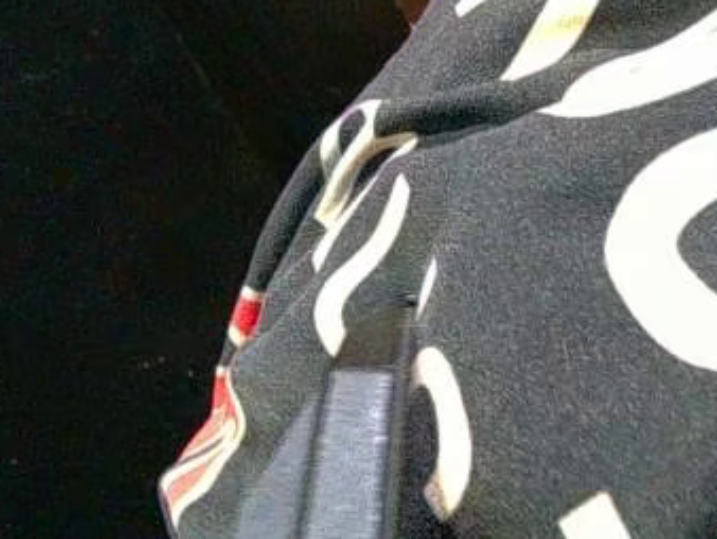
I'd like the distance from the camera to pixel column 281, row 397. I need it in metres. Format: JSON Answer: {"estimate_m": 0.133}
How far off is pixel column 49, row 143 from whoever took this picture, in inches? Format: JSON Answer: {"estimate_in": 16.8}
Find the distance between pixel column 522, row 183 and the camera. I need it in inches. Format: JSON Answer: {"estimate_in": 3.9}
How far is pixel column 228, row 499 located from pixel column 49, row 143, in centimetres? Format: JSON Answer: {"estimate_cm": 33.1}
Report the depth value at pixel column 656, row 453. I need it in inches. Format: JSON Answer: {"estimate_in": 2.9}
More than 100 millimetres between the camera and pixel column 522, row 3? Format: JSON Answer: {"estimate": true}
